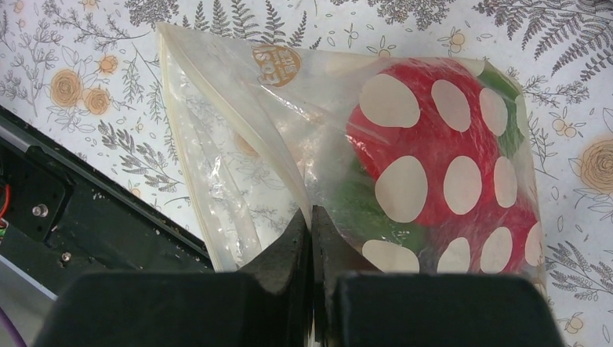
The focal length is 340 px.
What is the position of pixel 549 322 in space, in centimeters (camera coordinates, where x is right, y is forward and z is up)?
(2.3, 3.1, -1.4)

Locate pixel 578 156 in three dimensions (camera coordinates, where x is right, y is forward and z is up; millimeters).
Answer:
(215, 260, 14)

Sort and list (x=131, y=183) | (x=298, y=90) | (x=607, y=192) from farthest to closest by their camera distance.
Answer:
1. (x=131, y=183)
2. (x=607, y=192)
3. (x=298, y=90)

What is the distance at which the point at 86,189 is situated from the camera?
352 millimetres

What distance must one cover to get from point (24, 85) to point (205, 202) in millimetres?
294

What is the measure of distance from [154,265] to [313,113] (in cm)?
26.6

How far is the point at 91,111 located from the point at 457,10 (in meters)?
0.361

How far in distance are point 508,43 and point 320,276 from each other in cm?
28.3

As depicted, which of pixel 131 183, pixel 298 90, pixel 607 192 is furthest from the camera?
pixel 131 183

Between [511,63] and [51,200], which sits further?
[51,200]

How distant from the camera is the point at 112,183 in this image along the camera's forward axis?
1.141ft

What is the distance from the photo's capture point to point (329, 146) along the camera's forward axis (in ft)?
0.500

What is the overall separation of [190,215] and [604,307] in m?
0.358

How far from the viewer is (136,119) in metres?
0.339

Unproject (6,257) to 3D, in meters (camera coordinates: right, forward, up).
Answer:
(-0.325, 0.371, -0.091)

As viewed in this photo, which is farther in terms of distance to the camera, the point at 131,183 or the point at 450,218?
the point at 131,183

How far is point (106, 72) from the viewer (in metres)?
0.346

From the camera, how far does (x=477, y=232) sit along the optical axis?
18.7 centimetres

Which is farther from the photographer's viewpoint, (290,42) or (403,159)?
(290,42)

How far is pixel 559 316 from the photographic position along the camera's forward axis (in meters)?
0.265

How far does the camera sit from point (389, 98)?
0.541ft

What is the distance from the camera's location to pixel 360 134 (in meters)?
0.154

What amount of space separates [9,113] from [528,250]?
0.511 meters
